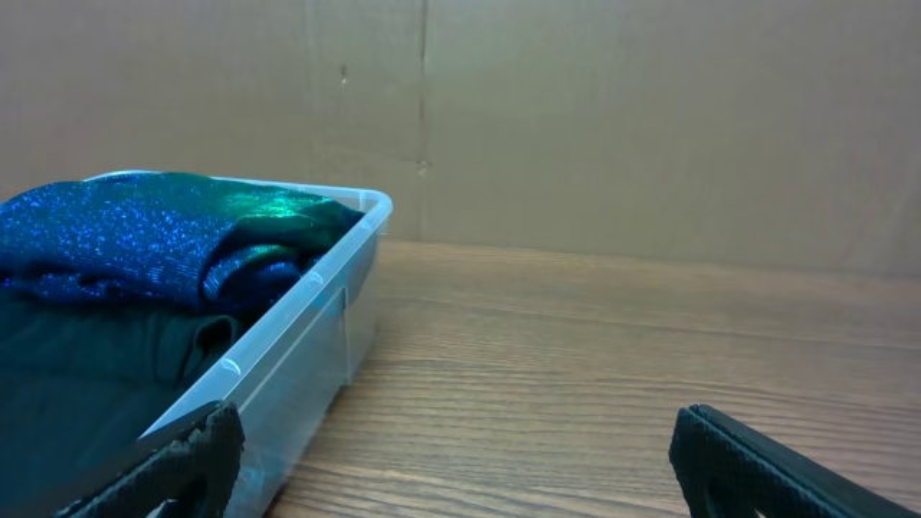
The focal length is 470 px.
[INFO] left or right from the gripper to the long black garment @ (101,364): left
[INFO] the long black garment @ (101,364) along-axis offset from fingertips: 11.4 cm
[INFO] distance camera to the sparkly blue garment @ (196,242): 25.7 cm
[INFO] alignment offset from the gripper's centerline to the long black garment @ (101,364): left: 17.7 cm, down: 7.3 cm
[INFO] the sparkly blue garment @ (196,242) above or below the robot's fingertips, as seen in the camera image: above
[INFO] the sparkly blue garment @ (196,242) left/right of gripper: left
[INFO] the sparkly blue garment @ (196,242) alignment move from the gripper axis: left: 14.5 cm, down: 2.8 cm
